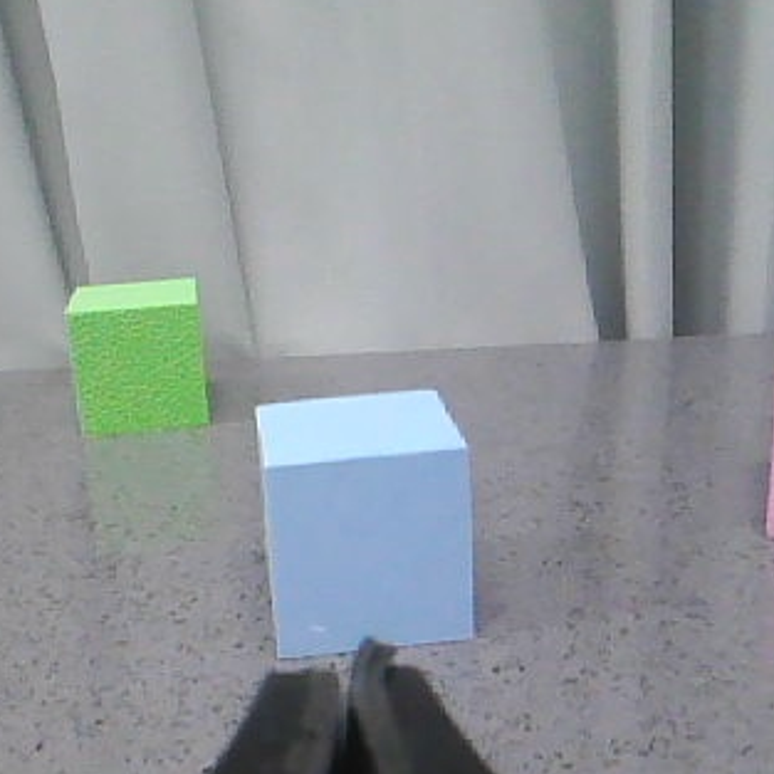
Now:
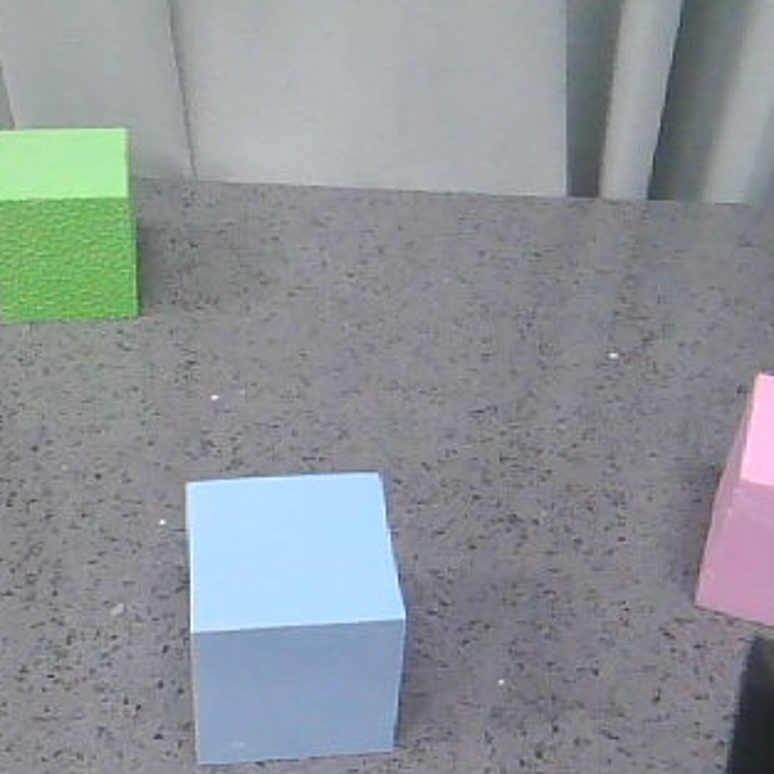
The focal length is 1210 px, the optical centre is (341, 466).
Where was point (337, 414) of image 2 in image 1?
hidden
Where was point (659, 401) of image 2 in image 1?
[706, 433]
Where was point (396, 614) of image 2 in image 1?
[460, 447]
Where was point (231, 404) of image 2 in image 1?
hidden
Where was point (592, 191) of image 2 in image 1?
[620, 335]
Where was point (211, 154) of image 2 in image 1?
[270, 338]
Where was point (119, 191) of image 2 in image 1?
[190, 301]
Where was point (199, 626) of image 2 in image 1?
[271, 466]
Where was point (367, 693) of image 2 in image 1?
[440, 554]
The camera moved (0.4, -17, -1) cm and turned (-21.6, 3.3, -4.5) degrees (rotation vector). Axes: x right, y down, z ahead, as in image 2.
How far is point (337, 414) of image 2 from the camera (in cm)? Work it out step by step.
Same point in image 1: hidden, so can't triangulate
Depth ≈ 49.0 cm
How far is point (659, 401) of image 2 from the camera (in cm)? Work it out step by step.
Same point in image 1: (706, 433)
Lens distortion: small
Without the rotation = (706, 433) rotated by (21.6, -3.3, 4.5) degrees = (677, -17)
Shift in y = -17 - 401 = -418 px
Pixels from centre = -17 - 466 = -483 px
Depth = (focal length · move down - pixels from centre · move ahead) / shift = (1210 · (-17) - (-483) · (-1)) / (-418) = (-20570 - 483) / (-418) = -21053 / (-418) = 50.4 cm
